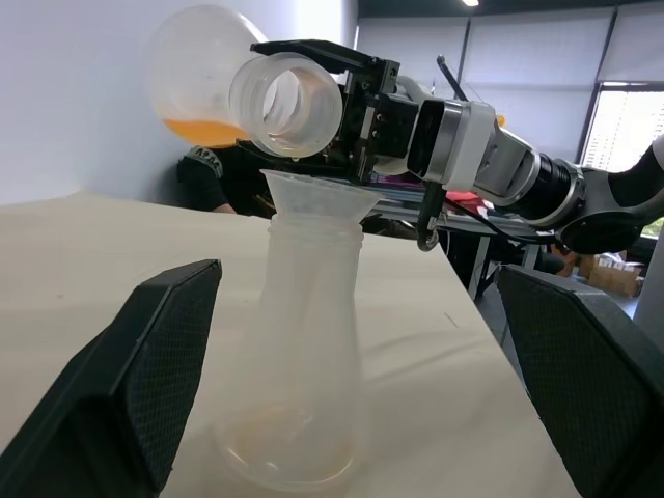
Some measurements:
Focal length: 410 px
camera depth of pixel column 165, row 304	7.0 cm
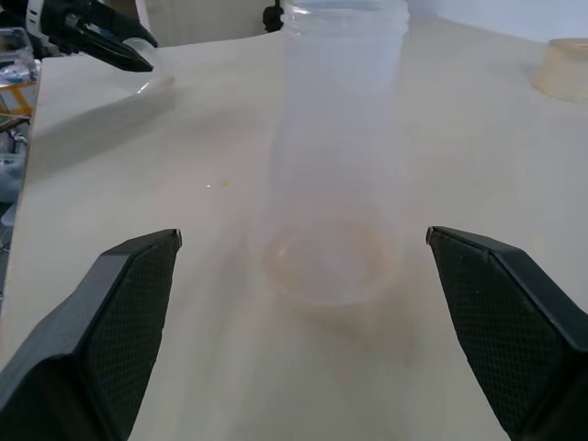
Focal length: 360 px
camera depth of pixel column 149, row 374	7.7 cm
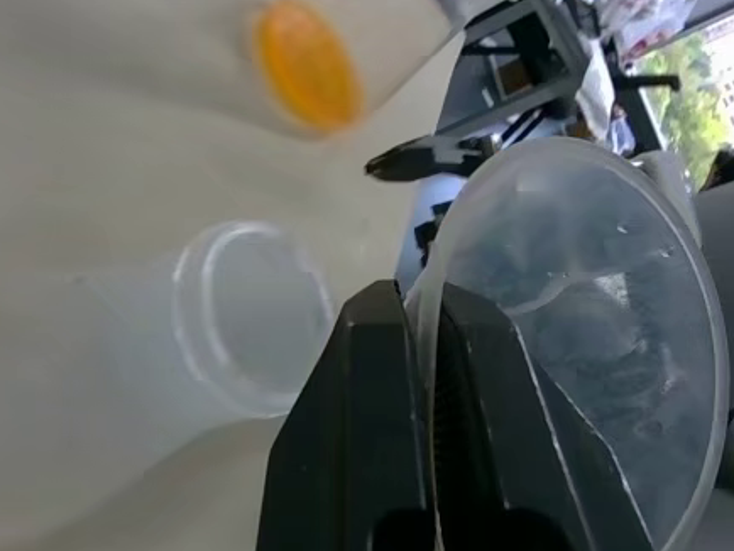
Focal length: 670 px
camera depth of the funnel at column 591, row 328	13.9 cm
